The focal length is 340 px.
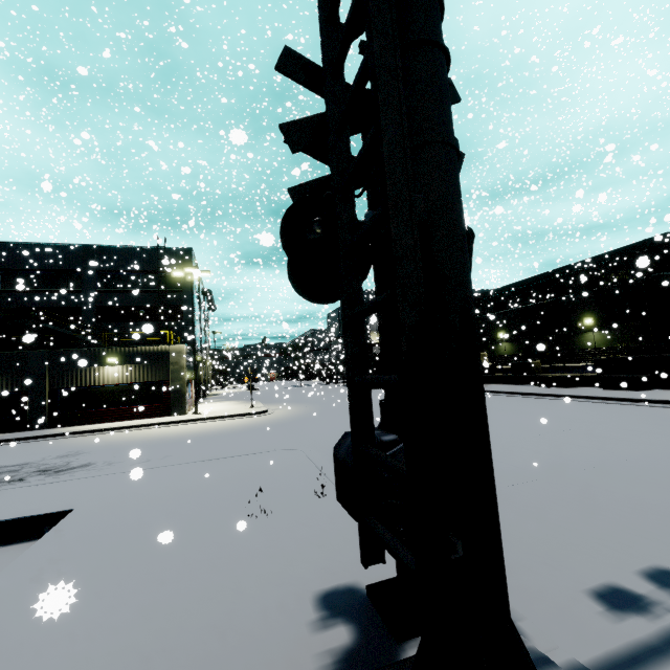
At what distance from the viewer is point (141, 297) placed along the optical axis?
3066 cm

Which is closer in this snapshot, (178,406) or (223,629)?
(223,629)

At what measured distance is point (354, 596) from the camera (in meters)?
3.51

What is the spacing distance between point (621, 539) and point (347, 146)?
20.2 ft

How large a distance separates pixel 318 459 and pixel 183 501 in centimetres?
343

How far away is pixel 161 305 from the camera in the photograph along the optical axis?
101 feet

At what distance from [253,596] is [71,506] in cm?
559

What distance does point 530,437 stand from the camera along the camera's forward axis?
10789 mm

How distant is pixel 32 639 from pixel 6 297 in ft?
115

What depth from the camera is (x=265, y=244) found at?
392 cm

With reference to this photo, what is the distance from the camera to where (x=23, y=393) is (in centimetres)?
2086

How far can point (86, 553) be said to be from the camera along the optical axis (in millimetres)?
4852

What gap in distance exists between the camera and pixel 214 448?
12.6 m

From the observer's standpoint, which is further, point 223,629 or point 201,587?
point 201,587

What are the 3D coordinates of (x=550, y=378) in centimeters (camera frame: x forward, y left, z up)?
(2272, -1459, -295)

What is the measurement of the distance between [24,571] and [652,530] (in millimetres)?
8740

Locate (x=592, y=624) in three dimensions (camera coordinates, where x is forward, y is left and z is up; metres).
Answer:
(3.23, -2.48, -2.79)

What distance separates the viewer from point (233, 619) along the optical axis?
3295mm

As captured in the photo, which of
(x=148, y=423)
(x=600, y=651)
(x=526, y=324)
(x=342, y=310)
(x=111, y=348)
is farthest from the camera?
(x=526, y=324)

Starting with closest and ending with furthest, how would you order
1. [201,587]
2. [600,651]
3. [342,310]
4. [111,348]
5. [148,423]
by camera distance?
[342,310] < [600,651] < [201,587] < [148,423] < [111,348]

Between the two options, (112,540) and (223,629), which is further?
(112,540)

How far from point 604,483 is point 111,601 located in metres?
8.35

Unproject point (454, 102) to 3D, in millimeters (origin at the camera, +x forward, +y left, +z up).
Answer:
(3174, -1136, 2207)
